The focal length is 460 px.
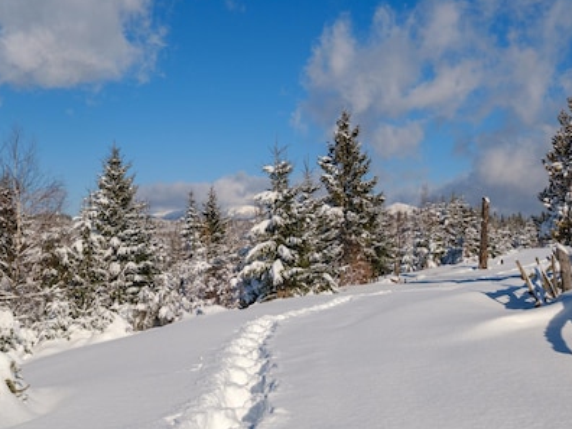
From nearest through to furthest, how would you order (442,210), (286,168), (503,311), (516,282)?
(503,311) → (516,282) → (286,168) → (442,210)

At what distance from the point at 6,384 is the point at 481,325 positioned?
7.14 metres

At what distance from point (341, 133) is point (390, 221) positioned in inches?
1099

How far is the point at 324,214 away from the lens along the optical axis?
28864mm

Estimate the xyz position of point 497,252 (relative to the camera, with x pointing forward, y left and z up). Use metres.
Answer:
(59.17, -25.87, -4.72)

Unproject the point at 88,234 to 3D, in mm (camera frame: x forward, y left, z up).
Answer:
(21230, 9432, -966)

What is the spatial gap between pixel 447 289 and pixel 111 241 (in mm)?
14303

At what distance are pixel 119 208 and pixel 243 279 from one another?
702 centimetres

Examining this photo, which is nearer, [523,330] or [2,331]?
[523,330]

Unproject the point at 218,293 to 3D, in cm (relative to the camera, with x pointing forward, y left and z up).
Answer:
(3788, 564, -666)

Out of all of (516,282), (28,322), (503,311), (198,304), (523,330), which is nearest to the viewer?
(523,330)

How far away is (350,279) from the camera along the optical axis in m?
29.6

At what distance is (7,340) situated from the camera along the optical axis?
9651 mm

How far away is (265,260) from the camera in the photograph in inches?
881

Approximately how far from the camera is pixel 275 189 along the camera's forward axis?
74.6 ft

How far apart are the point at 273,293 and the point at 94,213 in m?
9.40

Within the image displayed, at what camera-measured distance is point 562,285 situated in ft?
34.5

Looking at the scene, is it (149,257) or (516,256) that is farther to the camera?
(516,256)

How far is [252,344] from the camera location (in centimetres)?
947

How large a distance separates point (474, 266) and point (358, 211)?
310 inches

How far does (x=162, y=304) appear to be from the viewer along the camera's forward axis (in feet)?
68.3

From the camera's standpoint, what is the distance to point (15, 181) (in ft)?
60.2
